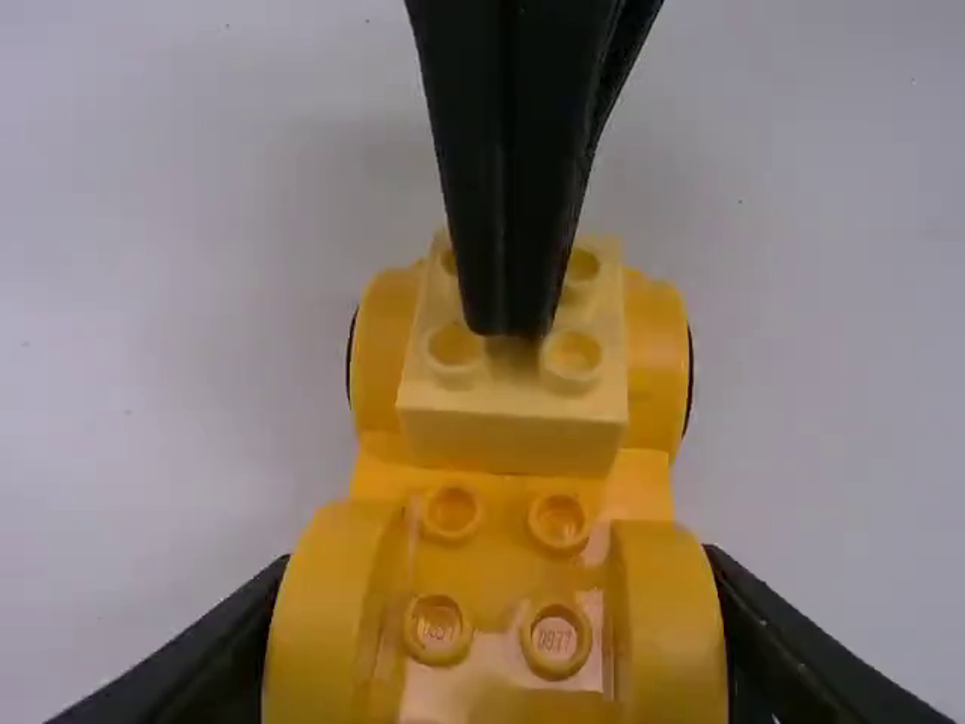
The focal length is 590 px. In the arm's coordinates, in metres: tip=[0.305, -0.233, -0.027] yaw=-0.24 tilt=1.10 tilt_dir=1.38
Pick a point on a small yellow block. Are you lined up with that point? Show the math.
Small yellow block: at (493, 406)
Going straight down, the gripper lands at: (498, 581)
Error right in the picture: about 0.003 m
Error up in the picture: about 0.015 m
Picture right, in the arm's axes = (cos(yaw), sin(yaw)) = (cos(-0.24), sin(-0.24)) = (0.971, -0.238)
Picture up, in the arm's axes = (-sin(yaw), cos(yaw)) = (0.238, 0.971)
Move = error right * picture right + error up * picture up = 0.003 * (0.971, -0.238) + 0.015 * (0.238, 0.971) = (0.006, 0.014) m
Target = tip + move = (0.305, -0.233) + (0.006, 0.014) = (0.311, -0.219) m
Length of the move = sqrt(0.006^2 + 0.014^2) = 0.015 m
Lined up (within 0.02 m)? 0.015 < 0.02, so yes
